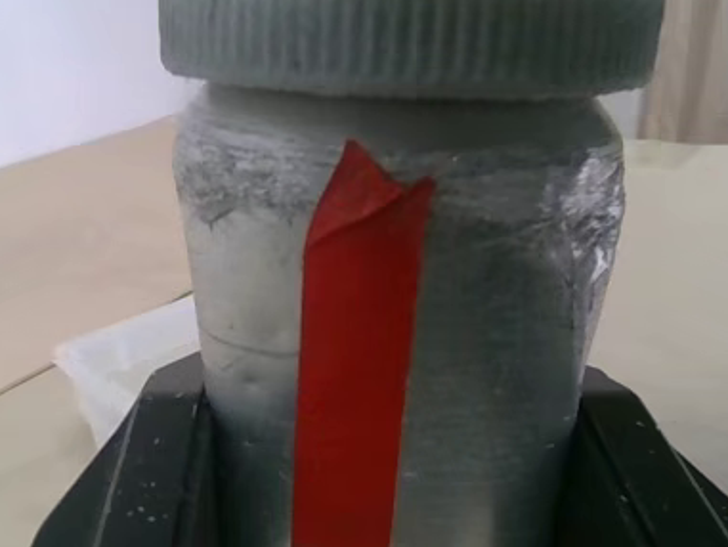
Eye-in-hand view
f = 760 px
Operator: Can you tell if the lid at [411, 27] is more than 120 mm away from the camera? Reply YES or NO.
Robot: NO
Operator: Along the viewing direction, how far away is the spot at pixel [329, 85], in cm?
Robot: I'd say 6.2 cm.
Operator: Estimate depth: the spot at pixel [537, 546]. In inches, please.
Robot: I'd estimate 3.1 in.
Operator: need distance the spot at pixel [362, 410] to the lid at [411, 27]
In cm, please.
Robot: Around 3.1 cm.
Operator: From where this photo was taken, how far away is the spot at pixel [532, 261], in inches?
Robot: 2.6 in or so.
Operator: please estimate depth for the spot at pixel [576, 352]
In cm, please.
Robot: The spot at pixel [576, 352] sits about 7.2 cm away.
